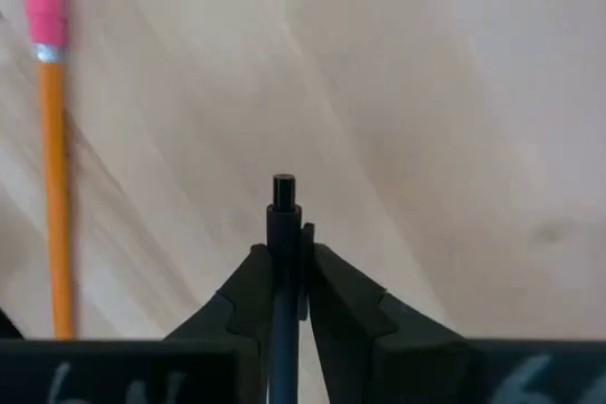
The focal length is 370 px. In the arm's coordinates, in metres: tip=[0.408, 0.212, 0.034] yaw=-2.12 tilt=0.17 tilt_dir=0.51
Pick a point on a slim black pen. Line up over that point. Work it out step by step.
Slim black pen: pixel (284, 208)
Where the gripper would land: (292, 262)
Gap right in the picture ≈ -0.002 m
Gap up in the picture ≈ 0.019 m
Picture right, in the arm's axes = (cos(yaw), sin(yaw)) = (cos(-2.12), sin(-2.12)) = (-0.522, -0.853)
Picture up, in the arm's axes = (-sin(yaw), cos(yaw)) = (0.853, -0.522)
Move = gap right × picture right + gap up × picture up = -0.002 × (-0.522, -0.853) + 0.019 × (0.853, -0.522) = (0.017, -0.008) m
Goal = tip + move = (0.408, 0.212) + (0.017, -0.008) = (0.425, 0.204) m
Distance to move = √(0.017² + (-0.008)²) = 0.019 m
Lined up before moving (within 0.02 m)? 0.019 < 0.02, so yes
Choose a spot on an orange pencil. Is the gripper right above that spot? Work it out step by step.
Orange pencil: pixel (53, 192)
Where the gripper would land: (292, 262)
Gap right in the picture ≈ -0.105 m
Gap up in the picture ≈ 0.009 m
Picture right, in the arm's axes = (cos(yaw), sin(yaw)) = (cos(-2.12), sin(-2.12)) = (-0.522, -0.853)
Picture up, in the arm's axes = (-sin(yaw), cos(yaw)) = (0.853, -0.522)
Move = gap right × picture right + gap up × picture up = -0.105 × (-0.522, -0.853) + 0.009 × (0.853, -0.522) = (0.062, 0.085) m
Goal = tip + move = (0.408, 0.212) + (0.062, 0.085) = (0.470, 0.297) m
Distance to move = √(0.062² + 0.085²) = 0.105 m
Lined up (within 0.02 m)? 0.105 ≥ 0.02, so no
